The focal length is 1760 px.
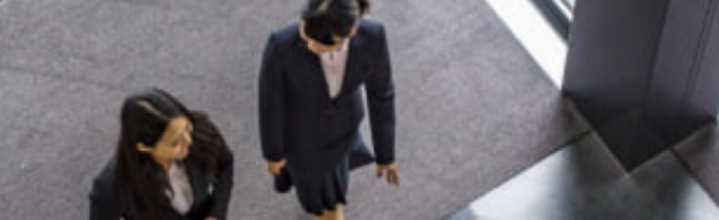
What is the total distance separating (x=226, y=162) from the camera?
5.21 m

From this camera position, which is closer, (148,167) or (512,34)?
(148,167)

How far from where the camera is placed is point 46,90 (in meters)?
6.85

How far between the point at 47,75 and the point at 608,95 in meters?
2.18

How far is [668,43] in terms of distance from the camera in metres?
5.98

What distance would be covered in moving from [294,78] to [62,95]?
5.75 feet

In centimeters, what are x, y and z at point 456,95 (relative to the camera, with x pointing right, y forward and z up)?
(38, 681, 6)

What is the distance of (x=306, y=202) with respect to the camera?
5931 mm

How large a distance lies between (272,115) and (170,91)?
1366mm

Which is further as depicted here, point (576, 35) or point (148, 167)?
point (576, 35)

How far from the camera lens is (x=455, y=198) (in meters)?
6.53

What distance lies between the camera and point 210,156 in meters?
5.11

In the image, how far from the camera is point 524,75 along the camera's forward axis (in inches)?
271

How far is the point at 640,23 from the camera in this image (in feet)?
19.5

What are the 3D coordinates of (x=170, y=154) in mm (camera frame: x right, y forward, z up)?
(-524, 4873, -122)

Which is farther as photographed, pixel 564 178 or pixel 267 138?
pixel 564 178

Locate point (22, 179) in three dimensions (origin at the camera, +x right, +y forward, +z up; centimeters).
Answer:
(-126, 660, -26)

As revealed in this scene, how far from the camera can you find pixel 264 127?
219 inches

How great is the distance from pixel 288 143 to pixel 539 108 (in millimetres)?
1460

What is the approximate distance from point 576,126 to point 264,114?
5.46 ft

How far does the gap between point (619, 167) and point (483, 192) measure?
0.54 meters
